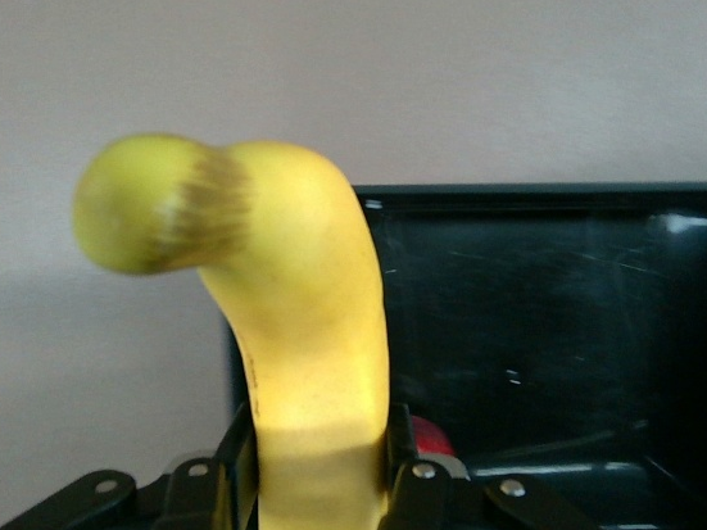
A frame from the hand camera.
Input: In this picture, how far from the camera is the banana at pixel <304, 330>?
Options: 5.0 cm | 10.9 cm | 2.3 cm
Output: 10.9 cm
Input: Report the depth value at the point at <316, 50>.
Options: 59.1 cm | 30.1 cm
Output: 30.1 cm
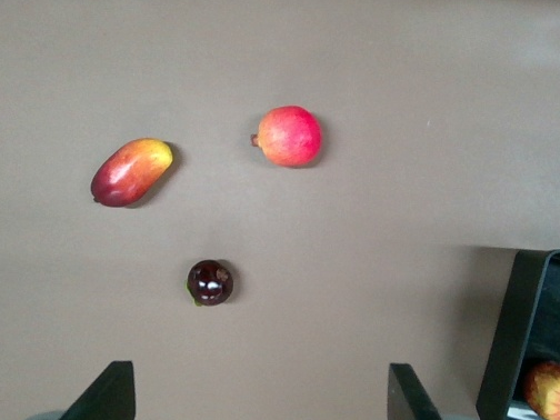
Input: In this picture, how far from the camera is the point at <89, 370>?
Options: 21.3 cm | 36.7 cm | 63.2 cm
Output: 63.2 cm
Input: Report the depth value at the point at <298, 38>.
Options: 40.0 cm | 83.5 cm | 27.7 cm | 57.8 cm
Output: 57.8 cm
